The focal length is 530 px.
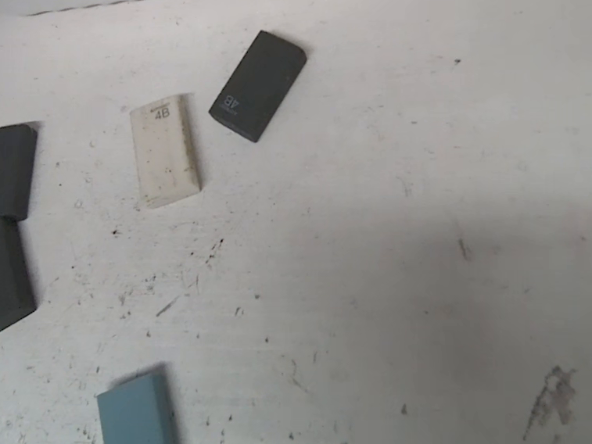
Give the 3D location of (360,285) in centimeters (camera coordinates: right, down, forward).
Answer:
(2.5, 2.2, 20.8)

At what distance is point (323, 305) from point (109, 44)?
0.562 feet

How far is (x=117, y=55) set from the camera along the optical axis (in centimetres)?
26.6

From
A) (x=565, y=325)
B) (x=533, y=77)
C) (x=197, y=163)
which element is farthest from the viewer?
(x=197, y=163)

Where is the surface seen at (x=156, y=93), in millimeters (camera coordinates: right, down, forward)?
(-69, -60, 254)

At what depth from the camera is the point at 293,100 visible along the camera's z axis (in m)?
0.236

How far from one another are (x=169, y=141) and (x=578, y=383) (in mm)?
181

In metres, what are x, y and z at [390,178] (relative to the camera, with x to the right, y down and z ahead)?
(0.039, -0.017, 0.217)

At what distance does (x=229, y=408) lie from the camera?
0.680 ft

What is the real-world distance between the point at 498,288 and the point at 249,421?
0.104 m

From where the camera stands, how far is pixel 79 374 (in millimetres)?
225

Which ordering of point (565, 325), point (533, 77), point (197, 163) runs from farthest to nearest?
point (197, 163)
point (533, 77)
point (565, 325)

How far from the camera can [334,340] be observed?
0.206m

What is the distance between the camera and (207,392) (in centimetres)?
21.1

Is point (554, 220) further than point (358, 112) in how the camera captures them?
No

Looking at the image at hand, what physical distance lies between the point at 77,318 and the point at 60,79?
11.9cm

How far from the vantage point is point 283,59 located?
0.765 ft

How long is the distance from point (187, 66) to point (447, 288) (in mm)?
155

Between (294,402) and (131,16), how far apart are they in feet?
0.650

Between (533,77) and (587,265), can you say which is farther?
(533,77)

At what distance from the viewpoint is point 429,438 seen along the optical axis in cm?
19.0

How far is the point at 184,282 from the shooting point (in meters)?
0.225
